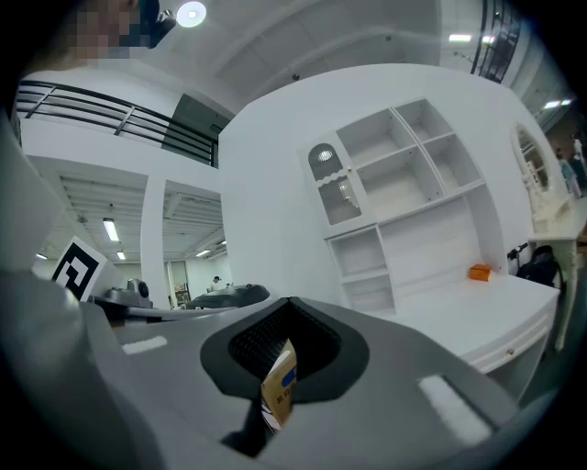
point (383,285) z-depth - 75 cm.
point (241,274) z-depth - 140 cm.
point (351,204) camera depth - 68 cm.
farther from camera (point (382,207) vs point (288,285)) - Point (288,285).
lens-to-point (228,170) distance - 166 cm.
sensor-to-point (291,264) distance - 108 cm.
